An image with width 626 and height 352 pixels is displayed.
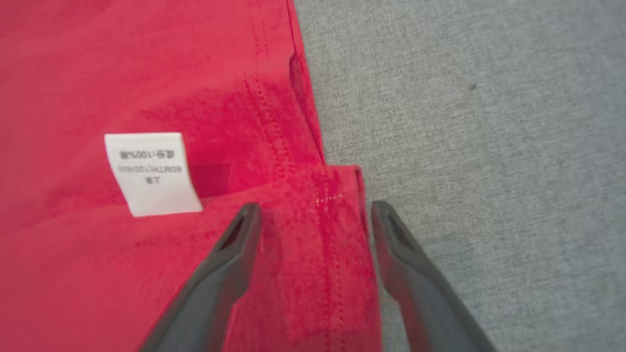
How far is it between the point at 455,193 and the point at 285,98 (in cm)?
7.3

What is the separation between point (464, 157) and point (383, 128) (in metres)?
0.03

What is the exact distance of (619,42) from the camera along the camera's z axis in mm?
120

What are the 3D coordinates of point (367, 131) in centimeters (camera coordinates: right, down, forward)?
(2.2, -1.8, 12.3)

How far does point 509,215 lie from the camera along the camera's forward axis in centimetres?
11.0

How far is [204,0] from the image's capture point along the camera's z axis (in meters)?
0.14

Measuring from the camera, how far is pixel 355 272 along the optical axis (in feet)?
0.35

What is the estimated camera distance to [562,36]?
0.12m

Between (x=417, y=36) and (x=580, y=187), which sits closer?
(x=580, y=187)

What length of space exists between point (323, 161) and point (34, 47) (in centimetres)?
17.0

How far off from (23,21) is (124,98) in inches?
3.51

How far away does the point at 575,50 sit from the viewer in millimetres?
121

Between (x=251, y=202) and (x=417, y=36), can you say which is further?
(x=417, y=36)

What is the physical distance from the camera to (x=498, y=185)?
0.11 metres

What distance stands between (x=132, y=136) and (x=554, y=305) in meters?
0.15

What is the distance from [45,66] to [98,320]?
132mm

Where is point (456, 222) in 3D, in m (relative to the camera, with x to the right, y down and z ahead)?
(0.054, 0.018, 0.112)

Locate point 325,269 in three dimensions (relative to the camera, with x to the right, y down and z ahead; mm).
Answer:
(4, 34, 107)

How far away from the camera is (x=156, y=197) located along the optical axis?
0.344 feet

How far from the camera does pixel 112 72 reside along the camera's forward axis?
0.14 meters
